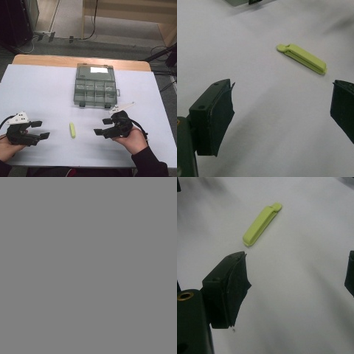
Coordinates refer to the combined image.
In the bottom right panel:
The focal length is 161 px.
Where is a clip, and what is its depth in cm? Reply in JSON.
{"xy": [260, 224], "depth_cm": 19.3}
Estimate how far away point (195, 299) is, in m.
0.07
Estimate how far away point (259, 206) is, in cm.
22.0
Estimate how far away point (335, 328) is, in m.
0.14
